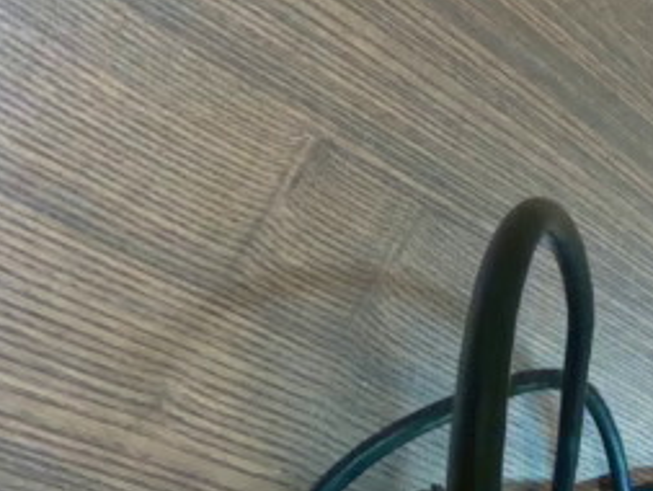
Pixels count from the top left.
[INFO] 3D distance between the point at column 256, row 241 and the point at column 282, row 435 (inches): 2.1
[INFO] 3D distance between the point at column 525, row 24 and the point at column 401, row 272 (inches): 3.3
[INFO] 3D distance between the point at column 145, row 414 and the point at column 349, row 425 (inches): 2.2
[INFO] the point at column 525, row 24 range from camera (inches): 9.6
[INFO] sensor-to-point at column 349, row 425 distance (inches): 9.4
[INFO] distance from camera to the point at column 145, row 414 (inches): 8.6
